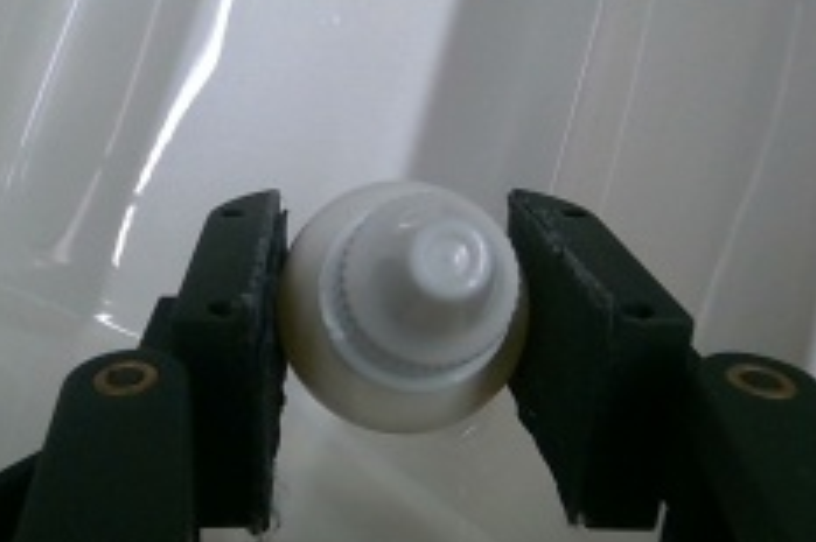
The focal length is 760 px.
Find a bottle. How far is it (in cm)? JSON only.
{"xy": [397, 288], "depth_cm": 7.9}
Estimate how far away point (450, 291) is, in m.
0.08
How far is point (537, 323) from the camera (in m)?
0.09
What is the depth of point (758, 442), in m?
0.06
